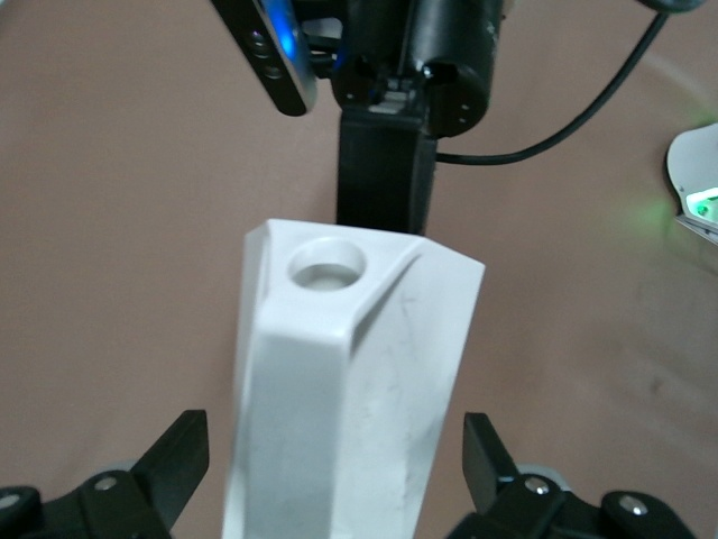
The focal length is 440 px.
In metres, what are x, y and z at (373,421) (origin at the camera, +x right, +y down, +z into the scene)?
(0.004, 0.050, 0.149)

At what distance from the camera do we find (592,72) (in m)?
0.724

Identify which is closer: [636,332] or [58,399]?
[58,399]

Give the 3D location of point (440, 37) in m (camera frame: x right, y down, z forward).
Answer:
(0.032, -0.098, 0.179)

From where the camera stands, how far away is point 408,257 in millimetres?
146

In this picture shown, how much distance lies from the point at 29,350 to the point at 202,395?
195 mm

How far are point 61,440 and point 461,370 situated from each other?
483mm

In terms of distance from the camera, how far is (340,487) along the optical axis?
13.6 cm

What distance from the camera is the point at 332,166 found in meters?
0.594

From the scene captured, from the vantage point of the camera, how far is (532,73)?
2.282 feet

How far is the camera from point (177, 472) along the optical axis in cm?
12.6

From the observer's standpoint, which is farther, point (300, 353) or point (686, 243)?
point (686, 243)

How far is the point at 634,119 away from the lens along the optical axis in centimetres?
72.7

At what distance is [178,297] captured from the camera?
527 millimetres

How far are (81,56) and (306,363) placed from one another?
625mm

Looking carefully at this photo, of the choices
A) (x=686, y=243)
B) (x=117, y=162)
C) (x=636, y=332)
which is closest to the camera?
(x=117, y=162)

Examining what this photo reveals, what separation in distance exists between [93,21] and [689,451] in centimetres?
102.8

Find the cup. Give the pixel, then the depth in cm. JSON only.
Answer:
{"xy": [347, 392], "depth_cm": 12.9}
